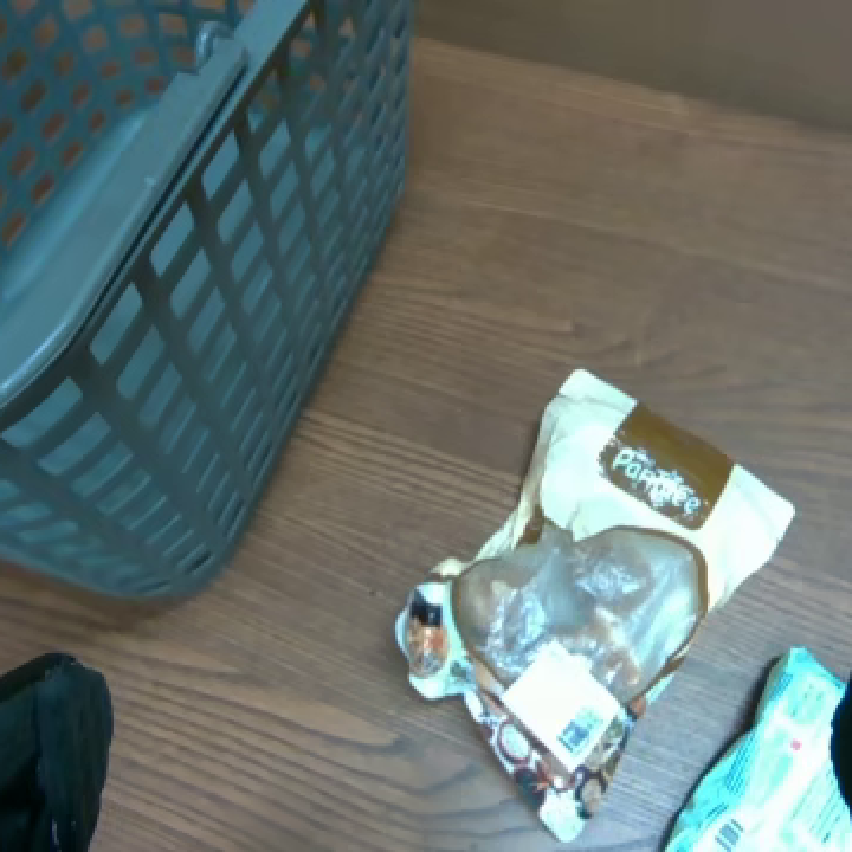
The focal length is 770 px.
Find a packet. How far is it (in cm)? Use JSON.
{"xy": [543, 630], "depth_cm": 38.7}
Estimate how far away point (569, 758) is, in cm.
37.2
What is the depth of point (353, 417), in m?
0.49
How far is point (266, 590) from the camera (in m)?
0.44
